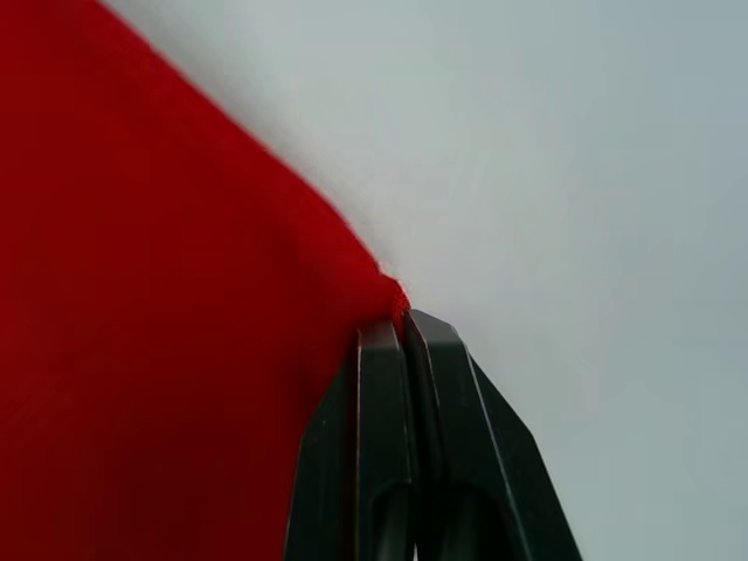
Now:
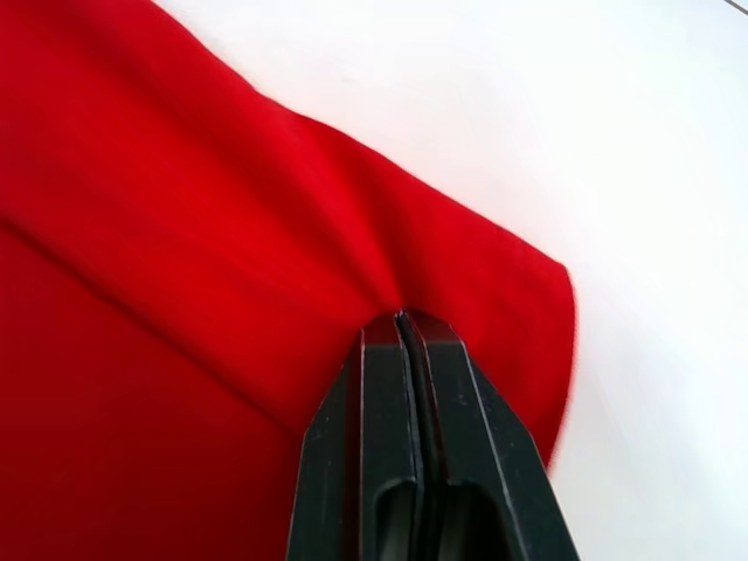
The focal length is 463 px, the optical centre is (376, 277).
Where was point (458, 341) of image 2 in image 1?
on the gripper
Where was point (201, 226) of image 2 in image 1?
out of view
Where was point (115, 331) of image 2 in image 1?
out of view
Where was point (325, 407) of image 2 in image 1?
on the gripper
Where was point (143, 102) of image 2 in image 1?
out of view
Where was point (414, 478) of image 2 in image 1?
on the gripper
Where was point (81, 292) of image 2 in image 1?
out of view
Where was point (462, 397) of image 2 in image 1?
on the gripper
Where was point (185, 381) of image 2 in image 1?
out of view
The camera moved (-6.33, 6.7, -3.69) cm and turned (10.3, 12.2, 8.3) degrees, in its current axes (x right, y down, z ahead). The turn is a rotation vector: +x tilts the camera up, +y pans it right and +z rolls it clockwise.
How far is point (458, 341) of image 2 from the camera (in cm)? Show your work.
Same point in image 1: it moves with the camera, so can't triangulate
Depth ≈ 7.5 cm
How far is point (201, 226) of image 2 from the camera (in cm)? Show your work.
Same point in image 1: out of view, so can't triangulate
Depth ≈ 9.4 cm
